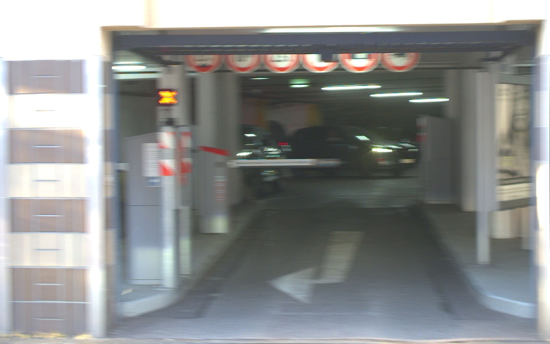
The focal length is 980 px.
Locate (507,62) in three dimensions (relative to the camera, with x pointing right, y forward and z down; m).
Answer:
(2.24, 9.38, -1.01)

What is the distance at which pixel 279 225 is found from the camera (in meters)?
14.8

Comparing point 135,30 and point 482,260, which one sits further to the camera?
point 482,260

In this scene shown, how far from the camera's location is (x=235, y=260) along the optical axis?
442 inches

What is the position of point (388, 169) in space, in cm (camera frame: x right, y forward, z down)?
(344, 2940, 4)

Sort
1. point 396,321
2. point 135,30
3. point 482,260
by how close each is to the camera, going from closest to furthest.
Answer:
point 135,30 → point 396,321 → point 482,260

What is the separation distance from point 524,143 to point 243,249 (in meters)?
3.85

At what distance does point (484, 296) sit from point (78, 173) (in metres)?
3.87

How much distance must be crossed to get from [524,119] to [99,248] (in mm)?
4834

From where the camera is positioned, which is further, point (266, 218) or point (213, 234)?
point (266, 218)

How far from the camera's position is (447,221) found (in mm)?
13848

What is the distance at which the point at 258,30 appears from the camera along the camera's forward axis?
716 cm

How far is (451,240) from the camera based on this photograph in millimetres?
12012

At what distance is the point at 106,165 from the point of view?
23.3 ft

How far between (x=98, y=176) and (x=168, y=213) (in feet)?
5.75

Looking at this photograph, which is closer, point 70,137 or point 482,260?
point 70,137

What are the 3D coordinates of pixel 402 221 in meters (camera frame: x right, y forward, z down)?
(1.96, 14.83, 0.79)

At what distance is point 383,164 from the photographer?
30019 mm

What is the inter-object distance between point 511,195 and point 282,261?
9.61ft

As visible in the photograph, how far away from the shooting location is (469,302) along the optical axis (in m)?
8.73

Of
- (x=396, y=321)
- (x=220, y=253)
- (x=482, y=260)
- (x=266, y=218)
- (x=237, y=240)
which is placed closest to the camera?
(x=396, y=321)

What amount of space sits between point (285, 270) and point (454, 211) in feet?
16.4

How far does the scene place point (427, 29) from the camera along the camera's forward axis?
23.2 ft
